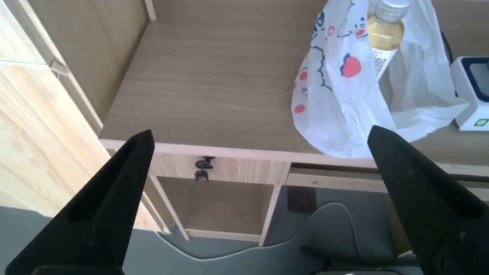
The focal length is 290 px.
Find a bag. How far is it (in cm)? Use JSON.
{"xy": [346, 102], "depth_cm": 35.7}
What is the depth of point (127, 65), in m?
0.562
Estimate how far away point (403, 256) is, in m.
0.970
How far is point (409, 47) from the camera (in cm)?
46.9
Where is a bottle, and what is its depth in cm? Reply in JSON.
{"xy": [385, 29], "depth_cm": 36.6}
